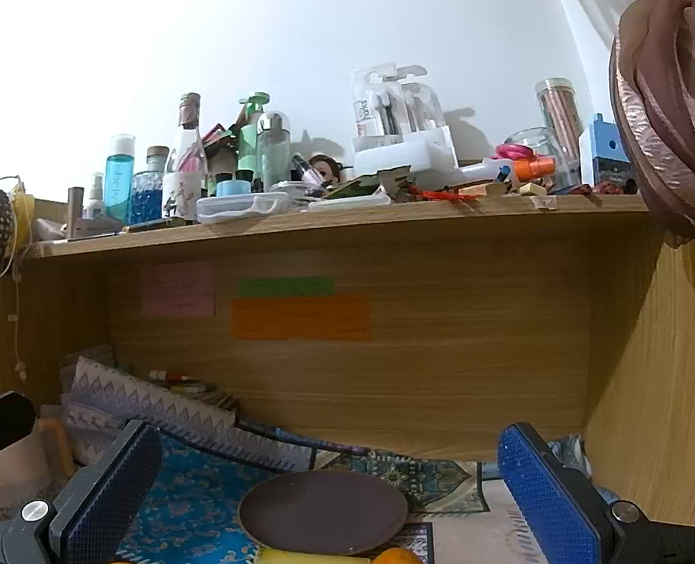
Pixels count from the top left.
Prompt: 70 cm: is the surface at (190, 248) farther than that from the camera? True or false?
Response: False.

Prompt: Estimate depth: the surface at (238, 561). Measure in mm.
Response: 319 mm from the camera.

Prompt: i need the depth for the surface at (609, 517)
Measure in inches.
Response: Around 2.2 in.

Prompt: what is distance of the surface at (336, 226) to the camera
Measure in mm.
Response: Close to 337 mm.

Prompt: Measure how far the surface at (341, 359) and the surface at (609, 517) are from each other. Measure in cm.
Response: My estimate is 50.4 cm.

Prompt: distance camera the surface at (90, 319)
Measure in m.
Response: It's about 0.581 m away.

